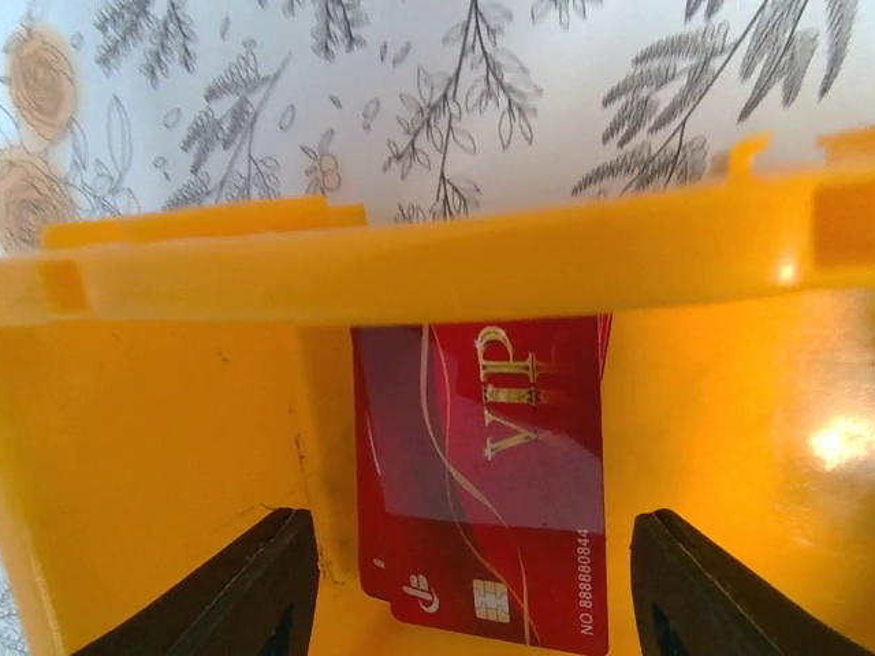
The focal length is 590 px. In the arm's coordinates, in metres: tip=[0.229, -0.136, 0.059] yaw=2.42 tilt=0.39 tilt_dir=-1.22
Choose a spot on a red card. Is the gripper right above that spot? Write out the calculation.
Red card: pixel (480, 388)
Where the gripper would land: (528, 450)
Error right in the image ≈ -0.010 m
Error up in the image ≈ 0.013 m
Image right, in the arm's axes = (cos(yaw), sin(yaw)) = (cos(2.42), sin(2.42)) = (-0.751, 0.661)
Image up, in the arm's axes = (-sin(yaw), cos(yaw)) = (-0.661, -0.751)
Move = error right · image right + error up · image up = -0.010 · (-0.751, 0.661) + 0.013 · (-0.661, -0.751) = (-0.001, -0.016) m
Target = tip + move = (0.229, -0.136) + (-0.001, -0.016) = (0.228, -0.152) m
Distance to move = √((-0.001)² + (-0.016)²) = 0.016 m
Lined up (within 0.02 m)? 0.016 < 0.02, so yes
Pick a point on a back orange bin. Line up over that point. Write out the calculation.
Back orange bin: pixel (822, 286)
Where the gripper would land: (528, 450)
Error right in the image ≈ 0.040 m
Error up in the image ≈ 0.048 m
Image right, in the arm's axes = (cos(yaw), sin(yaw)) = (cos(2.42), sin(2.42)) = (-0.751, 0.661)
Image up, in the arm's axes = (-sin(yaw), cos(yaw)) = (-0.661, -0.751)
Move = error right · image right + error up · image up = 0.040 · (-0.751, 0.661) + 0.048 · (-0.661, -0.751) = (-0.062, -0.010) m
Target = tip + move = (0.229, -0.136) + (-0.062, -0.010) = (0.167, -0.146) m
Distance to move = √((-0.062)² + (-0.010)²) = 0.063 m
Lined up before the move (within 0.02 m)? 0.063 ≥ 0.02, so no
